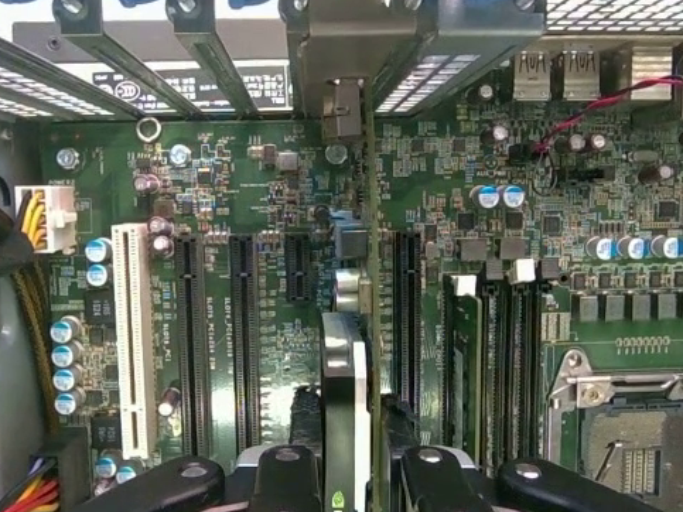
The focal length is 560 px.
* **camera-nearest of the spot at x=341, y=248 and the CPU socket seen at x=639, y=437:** spot at x=341, y=248
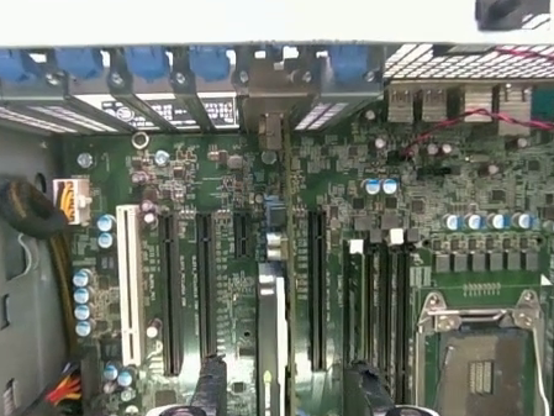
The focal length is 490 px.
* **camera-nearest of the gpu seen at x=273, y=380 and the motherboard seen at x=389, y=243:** gpu
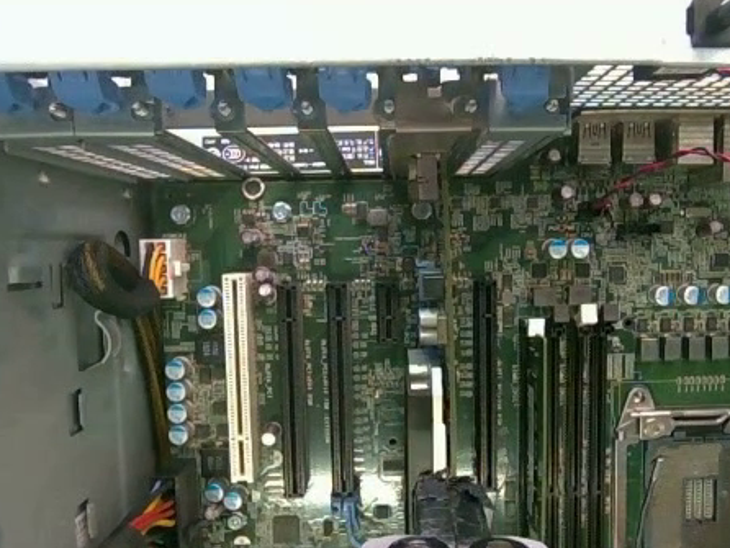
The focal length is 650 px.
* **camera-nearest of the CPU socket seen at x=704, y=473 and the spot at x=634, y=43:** spot at x=634, y=43
